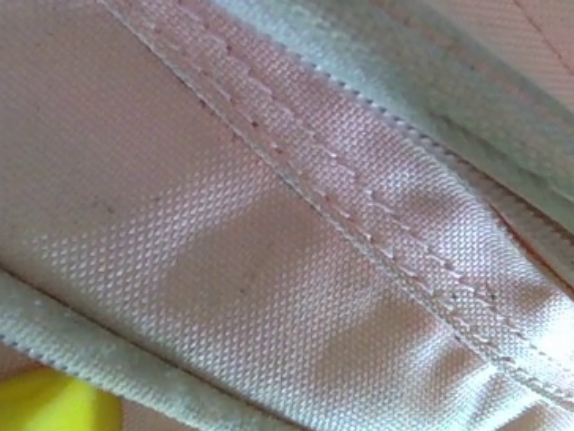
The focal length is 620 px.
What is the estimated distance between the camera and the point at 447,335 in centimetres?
9.2

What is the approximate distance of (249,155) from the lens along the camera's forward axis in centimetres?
8.2

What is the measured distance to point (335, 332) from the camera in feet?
0.290

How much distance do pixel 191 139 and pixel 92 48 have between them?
1.6cm

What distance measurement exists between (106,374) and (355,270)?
0.034 metres

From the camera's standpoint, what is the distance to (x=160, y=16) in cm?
7.5

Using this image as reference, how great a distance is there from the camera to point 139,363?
0.269 feet

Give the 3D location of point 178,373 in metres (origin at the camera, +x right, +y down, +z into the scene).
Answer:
(-0.014, 0.020, 0.084)

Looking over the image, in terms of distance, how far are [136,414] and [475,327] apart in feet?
0.169

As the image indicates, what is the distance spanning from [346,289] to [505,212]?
0.025m

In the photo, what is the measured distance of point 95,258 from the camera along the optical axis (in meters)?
0.078

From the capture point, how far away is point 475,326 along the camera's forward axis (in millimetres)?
92

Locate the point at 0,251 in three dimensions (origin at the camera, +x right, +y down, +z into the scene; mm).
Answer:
(-34, 4, 77)

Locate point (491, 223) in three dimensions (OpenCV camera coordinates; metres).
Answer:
(0.030, 0.001, 0.088)

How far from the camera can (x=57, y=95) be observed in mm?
75

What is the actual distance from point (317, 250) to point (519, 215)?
0.095ft

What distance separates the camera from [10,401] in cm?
8.2

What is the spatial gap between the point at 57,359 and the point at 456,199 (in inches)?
2.19
